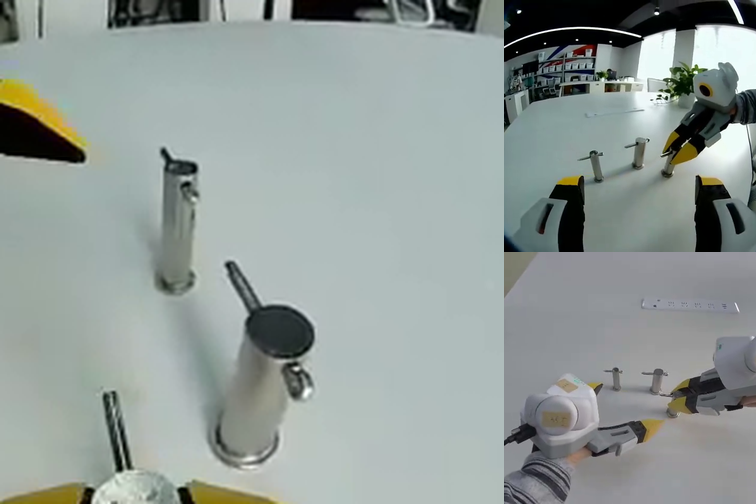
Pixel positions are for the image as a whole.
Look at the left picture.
Is the gap between the camera and the surface at (359, 243) smaller than 50 cm? (yes/no)
=> Yes
Depth reading at the surface at (450, 359)? A rough figure will do.
=> About 23 cm
What's the z-distance of the surface at (126, 373) from the camera? A rough figure will do.
=> About 19 cm
